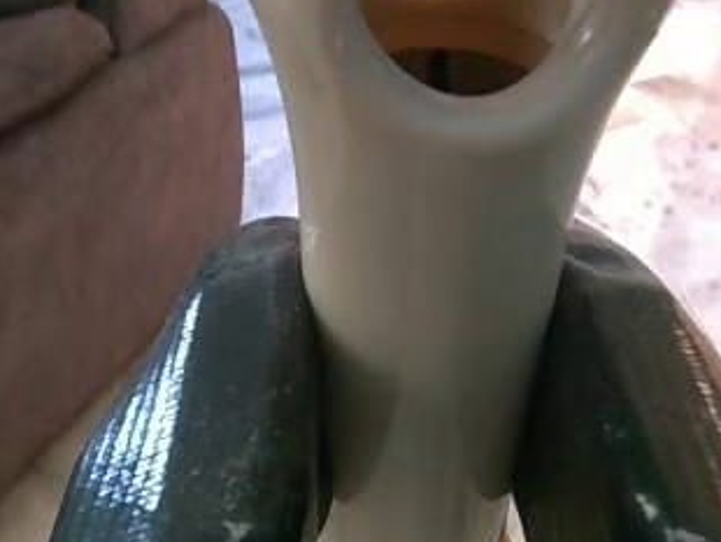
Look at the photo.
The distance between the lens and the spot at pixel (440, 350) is 0.07 m.
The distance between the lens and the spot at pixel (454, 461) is 0.09 m.
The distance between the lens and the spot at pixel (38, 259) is 0.98 m.
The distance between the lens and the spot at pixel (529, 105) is 0.06 m.
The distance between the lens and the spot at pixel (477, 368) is 0.08 m.
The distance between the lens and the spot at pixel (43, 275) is 0.99 m.
